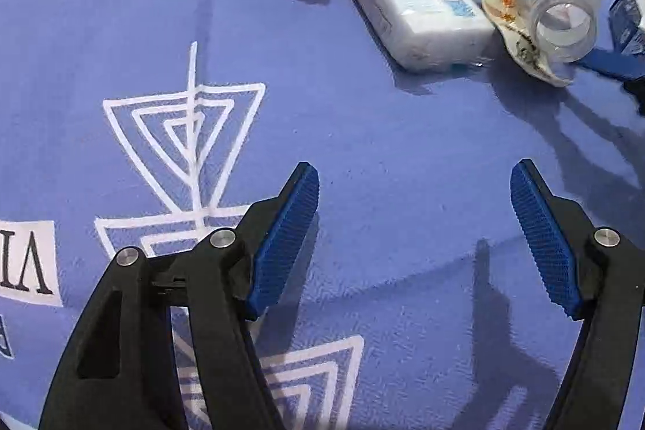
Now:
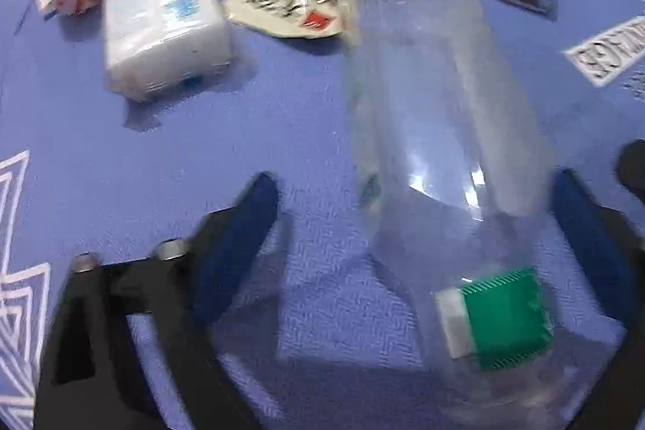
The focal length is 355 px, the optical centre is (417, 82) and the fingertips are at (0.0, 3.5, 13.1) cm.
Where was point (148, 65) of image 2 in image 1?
[438, 43]
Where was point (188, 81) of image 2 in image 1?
[455, 65]
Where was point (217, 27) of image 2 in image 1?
[490, 32]
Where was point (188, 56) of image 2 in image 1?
[467, 47]
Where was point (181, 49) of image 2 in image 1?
[465, 39]
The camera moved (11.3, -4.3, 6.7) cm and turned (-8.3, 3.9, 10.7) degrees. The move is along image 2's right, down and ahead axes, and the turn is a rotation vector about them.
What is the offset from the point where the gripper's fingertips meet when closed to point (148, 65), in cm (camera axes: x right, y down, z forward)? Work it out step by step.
In image 1: (438, 43)
Lens distortion: too large to triangulate
Estimated depth ≈ 12.5 cm
Right of the camera ≈ -12.0 cm
Down from the camera ≈ -0.8 cm
From the fingertips = (right, down, depth) − fingertips = (-12.0, -0.8, 12.5) − (0.0, 3.5, 13.1) = (-12.0, -4.3, -0.6) cm
Between the fingers? no
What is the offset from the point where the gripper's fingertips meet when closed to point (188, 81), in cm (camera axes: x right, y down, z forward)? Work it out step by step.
In image 1: (455, 65)
Lens distortion: too large to triangulate
Estimated depth ≈ 15.2 cm
Right of the camera ≈ -11.5 cm
Down from the camera ≈ -0.1 cm
From the fingertips = (right, down, depth) − fingertips = (-11.5, -0.1, 15.2) − (0.0, 3.5, 13.1) = (-11.5, -3.6, 2.1) cm
Between the fingers? no
